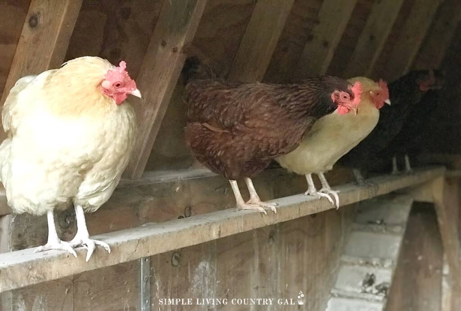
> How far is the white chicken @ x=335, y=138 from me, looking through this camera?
Roughly 1.97 meters
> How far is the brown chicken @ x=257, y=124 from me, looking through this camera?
Roughly 1.70 meters
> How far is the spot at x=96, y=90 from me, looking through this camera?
Roughly 1.39 meters
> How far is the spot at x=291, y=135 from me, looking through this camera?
Roughly 1.71 meters
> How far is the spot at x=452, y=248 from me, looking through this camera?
Roughly 2.95 meters
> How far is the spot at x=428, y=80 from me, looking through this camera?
Roughly 2.36 meters
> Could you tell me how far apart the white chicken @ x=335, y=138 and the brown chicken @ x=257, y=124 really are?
Roughly 0.33 meters
